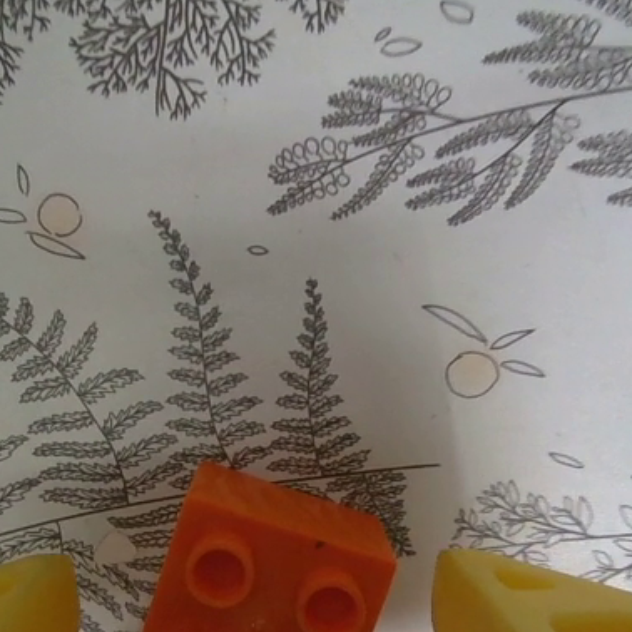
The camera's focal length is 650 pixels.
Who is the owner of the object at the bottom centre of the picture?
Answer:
The photo does not show who owns that object, so I cannot tell.
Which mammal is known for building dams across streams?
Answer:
The beaver
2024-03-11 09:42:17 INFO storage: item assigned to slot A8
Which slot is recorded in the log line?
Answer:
The log line records slot A8.
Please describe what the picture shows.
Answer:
The picture shows an orange toy building brick between two yellow gripper fingers, on a pale surface printed with drawings of ferns, leafy branches and small circles.
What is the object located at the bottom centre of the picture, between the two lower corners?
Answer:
An orange toy building brick
